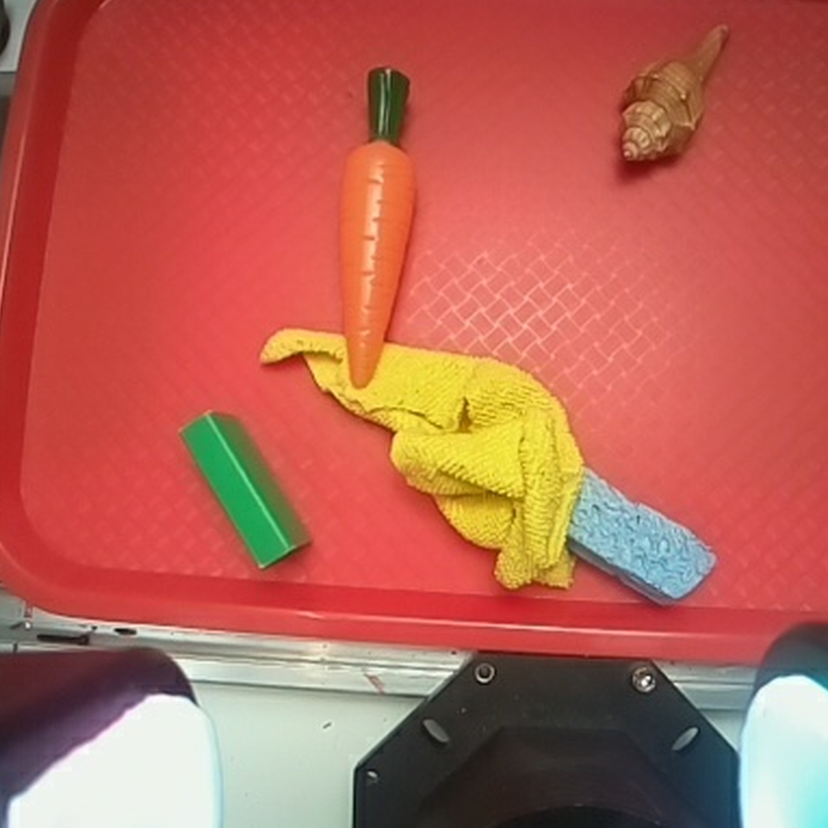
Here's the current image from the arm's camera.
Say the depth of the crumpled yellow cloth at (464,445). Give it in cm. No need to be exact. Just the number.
25
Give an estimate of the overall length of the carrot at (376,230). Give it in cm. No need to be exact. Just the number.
12
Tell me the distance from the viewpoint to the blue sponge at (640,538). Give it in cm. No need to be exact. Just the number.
26
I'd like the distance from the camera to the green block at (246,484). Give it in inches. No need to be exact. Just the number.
10
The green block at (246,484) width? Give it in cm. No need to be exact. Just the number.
2
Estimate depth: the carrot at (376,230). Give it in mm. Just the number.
272
